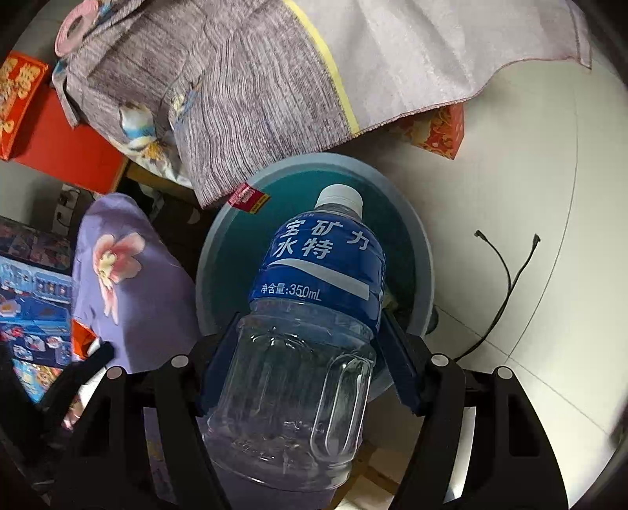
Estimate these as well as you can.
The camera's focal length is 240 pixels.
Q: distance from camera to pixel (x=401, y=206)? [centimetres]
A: Around 15.8 cm.
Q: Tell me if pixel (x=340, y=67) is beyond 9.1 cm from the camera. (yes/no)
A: Yes.
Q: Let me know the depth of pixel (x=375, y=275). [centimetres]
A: Around 10.0 cm.
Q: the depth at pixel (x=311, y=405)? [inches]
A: Around 2.9 in.
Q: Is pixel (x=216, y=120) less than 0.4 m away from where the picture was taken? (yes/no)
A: Yes.
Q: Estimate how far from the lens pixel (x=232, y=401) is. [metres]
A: Around 0.074 m.
